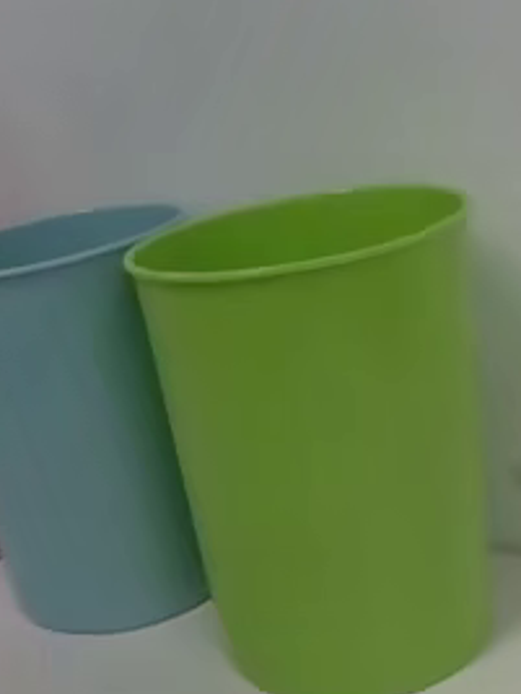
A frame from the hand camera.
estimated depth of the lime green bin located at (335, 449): 44.6 centimeters
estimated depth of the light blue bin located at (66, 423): 54.1 centimeters
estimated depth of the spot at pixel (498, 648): 52.2 centimeters
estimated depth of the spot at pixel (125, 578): 58.3 centimeters
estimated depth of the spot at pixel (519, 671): 49.9 centimeters
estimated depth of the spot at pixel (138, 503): 56.9 centimeters
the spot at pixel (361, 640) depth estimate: 48.1 centimeters
